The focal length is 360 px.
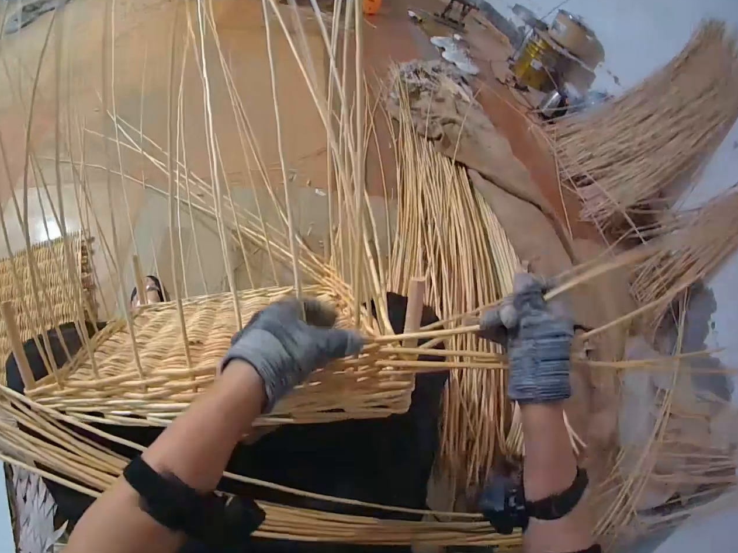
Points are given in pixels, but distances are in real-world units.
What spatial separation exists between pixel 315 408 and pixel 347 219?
2.534 feet

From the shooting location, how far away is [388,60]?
147.3 cm

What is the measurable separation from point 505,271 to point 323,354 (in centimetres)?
87.9

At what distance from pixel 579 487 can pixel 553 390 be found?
0.392 feet

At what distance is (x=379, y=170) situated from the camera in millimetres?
1160

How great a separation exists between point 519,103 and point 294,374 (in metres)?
2.050

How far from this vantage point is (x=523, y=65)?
1783 millimetres

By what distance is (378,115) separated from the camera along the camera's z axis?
1.296m

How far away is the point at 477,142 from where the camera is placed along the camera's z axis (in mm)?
1254

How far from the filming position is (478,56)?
1954mm

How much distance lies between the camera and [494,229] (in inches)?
43.27

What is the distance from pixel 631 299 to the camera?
4.072ft

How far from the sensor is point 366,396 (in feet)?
1.136

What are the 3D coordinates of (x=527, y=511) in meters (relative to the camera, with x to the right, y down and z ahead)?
(0.164, 0.216, 0.267)

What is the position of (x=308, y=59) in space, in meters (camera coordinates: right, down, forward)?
(-0.219, -0.934, 1.324)

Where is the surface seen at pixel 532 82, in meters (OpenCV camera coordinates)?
(1.055, -1.209, 1.842)
